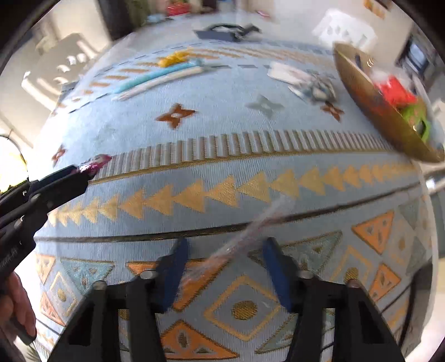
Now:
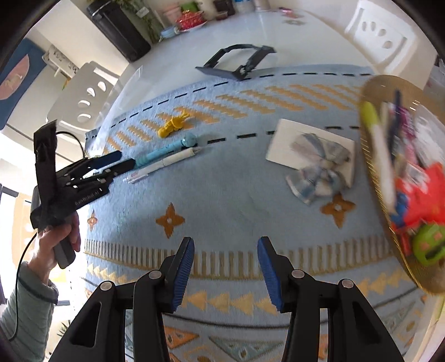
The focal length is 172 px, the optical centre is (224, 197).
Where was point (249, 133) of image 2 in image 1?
[248, 64]
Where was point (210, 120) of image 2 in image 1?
[211, 57]
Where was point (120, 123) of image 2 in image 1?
[106, 71]
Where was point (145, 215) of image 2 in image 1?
[140, 119]
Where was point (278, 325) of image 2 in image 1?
[330, 207]
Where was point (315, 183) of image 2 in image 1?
[312, 88]
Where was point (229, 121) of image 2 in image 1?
[229, 58]
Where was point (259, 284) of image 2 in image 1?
[294, 159]
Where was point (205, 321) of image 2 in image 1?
[239, 226]
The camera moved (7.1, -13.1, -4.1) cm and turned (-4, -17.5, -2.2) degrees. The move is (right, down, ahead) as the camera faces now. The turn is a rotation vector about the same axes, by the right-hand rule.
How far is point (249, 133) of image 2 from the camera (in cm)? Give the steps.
Match in image 1: (248, 64)
Lens distortion: too large to triangulate
Depth ≈ 20.9 cm
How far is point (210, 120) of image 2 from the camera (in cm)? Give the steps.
Match in image 1: (211, 57)
Lens distortion: too large to triangulate
Depth ≈ 23.3 cm
